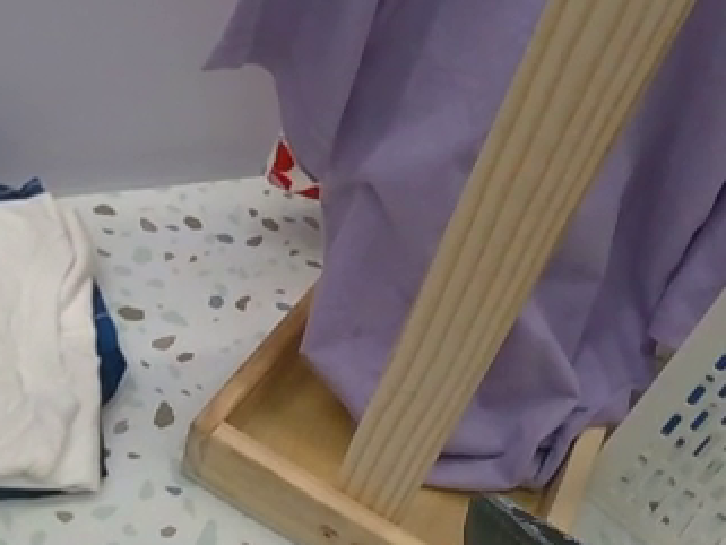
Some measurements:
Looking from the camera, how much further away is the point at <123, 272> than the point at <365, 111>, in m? 0.187 meters
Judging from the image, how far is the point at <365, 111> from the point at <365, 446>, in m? 0.191 meters
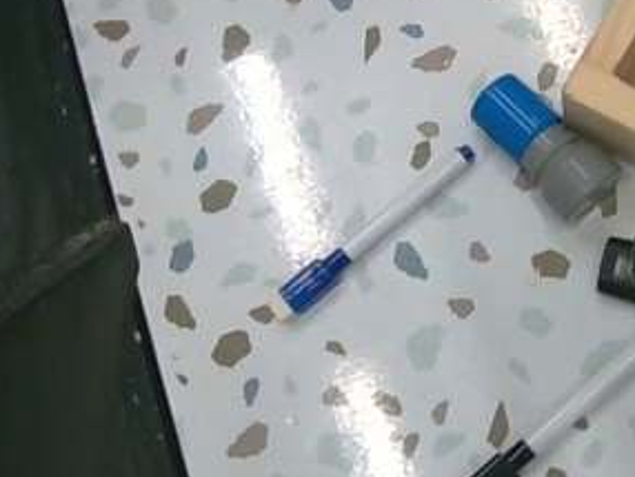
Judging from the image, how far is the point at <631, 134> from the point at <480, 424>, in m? 0.134 meters
